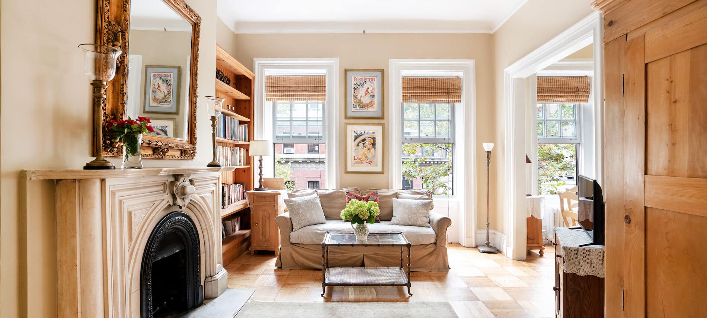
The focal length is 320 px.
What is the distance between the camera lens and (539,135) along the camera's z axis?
5.30m

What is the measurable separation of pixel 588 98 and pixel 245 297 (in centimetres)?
568

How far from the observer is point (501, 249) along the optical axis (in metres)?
4.37

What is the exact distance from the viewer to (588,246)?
1935 millimetres

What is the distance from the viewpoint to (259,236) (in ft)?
13.5

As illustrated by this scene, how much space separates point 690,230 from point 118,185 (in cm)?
254

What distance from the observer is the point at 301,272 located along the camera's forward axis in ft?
11.7

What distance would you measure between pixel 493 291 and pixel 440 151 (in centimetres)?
240

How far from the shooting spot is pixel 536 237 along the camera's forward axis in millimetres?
4297

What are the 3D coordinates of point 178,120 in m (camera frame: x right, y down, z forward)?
(-1.38, -0.31, 2.54)

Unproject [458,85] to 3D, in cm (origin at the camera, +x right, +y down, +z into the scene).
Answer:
(156, -109, 478)

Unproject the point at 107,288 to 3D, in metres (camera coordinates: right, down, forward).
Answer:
(-1.29, 0.68, 1.69)

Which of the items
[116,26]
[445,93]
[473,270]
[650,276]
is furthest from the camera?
[445,93]

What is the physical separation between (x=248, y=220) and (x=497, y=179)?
3597 millimetres

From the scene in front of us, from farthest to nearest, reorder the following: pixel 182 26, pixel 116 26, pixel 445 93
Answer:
pixel 445 93
pixel 182 26
pixel 116 26

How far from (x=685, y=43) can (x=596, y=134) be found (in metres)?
1.80

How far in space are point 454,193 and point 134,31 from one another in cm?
438

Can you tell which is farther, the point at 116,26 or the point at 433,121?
the point at 433,121

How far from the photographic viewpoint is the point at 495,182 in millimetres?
4602

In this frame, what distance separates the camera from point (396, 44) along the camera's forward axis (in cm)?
468

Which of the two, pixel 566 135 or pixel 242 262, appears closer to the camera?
pixel 242 262

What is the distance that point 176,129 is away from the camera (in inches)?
98.8
